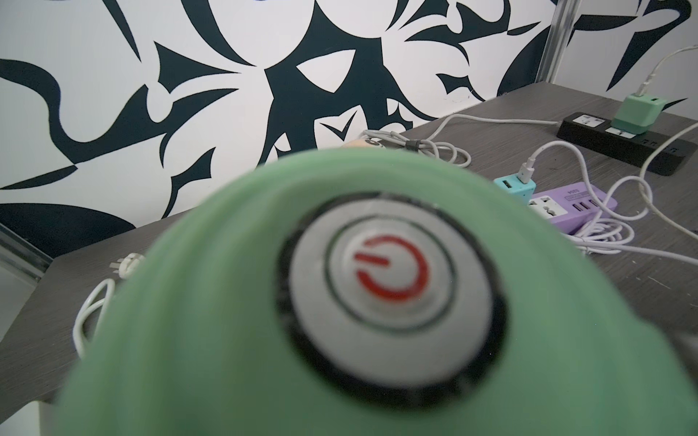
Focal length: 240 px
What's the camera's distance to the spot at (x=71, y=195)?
Approximately 0.395m.
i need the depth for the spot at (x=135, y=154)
Approximately 0.404m.
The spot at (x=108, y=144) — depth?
Approximately 0.383m.
